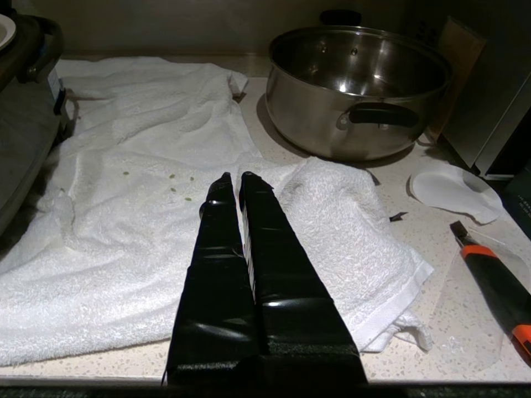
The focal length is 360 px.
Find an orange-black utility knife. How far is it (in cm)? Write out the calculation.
Pixel: (525, 321)
Edge pixels: (494, 315), (524, 287)
Apparent span = sqrt((524 - 494)**2 + (315 - 287)**2) = 41 px
Actual span ~ 4.0 cm
Distance from the camera = focal length * actual span / apparent span = 360 * 4.0 / 41 = 35.1 cm
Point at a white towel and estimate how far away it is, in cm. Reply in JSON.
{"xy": [76, 294], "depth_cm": 33.0}
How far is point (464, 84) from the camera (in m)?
0.485
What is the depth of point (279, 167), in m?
0.413
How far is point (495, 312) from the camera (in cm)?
35.3
